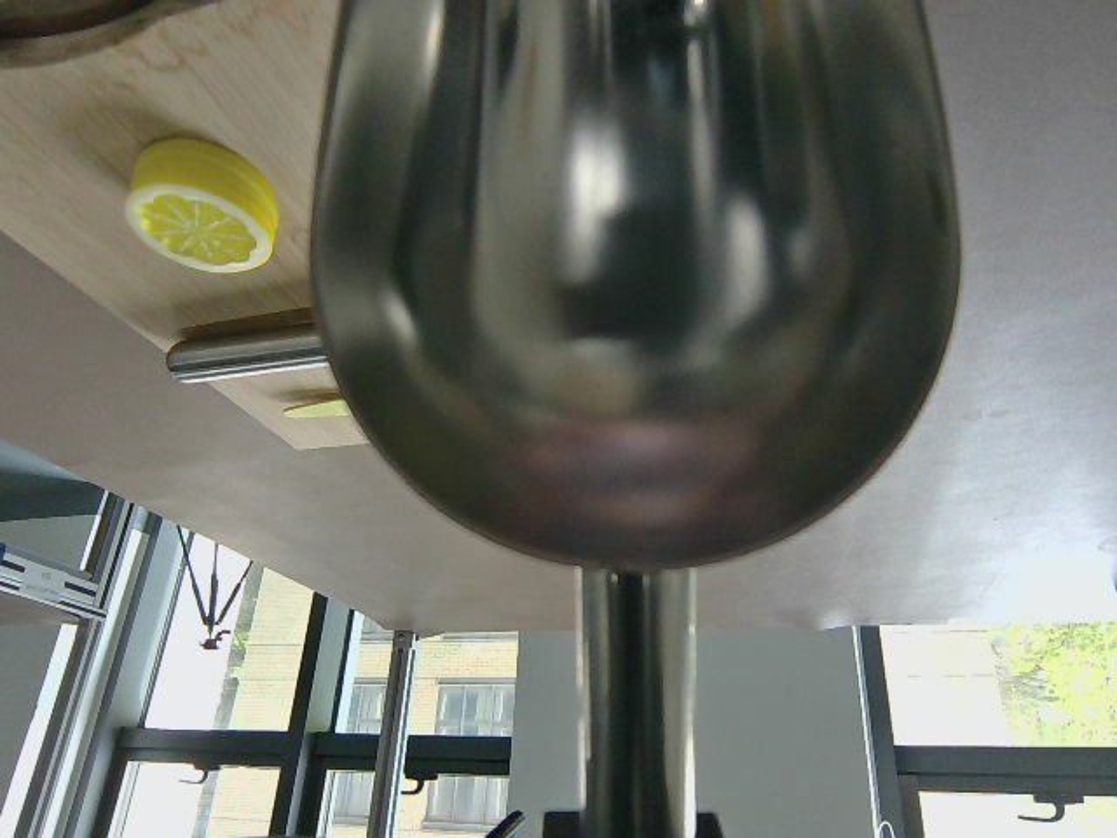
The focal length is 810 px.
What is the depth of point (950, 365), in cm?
48.1
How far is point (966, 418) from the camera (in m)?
0.538
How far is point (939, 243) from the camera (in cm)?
11.1
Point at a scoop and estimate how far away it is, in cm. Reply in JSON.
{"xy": [634, 257], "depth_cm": 8.6}
